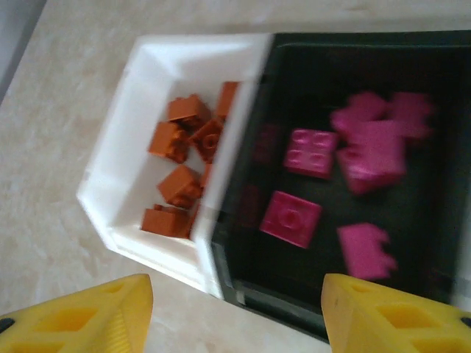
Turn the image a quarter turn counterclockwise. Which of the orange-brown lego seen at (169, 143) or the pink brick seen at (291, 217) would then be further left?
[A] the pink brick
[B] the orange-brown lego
[B] the orange-brown lego
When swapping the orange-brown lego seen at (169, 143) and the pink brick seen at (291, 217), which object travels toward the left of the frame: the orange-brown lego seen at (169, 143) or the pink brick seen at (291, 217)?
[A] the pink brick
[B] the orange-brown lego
[A] the pink brick
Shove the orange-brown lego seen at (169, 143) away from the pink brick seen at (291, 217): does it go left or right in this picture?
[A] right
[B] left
[B] left
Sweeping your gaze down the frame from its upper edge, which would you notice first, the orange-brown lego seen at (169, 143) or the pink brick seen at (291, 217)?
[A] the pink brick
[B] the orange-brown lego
[B] the orange-brown lego
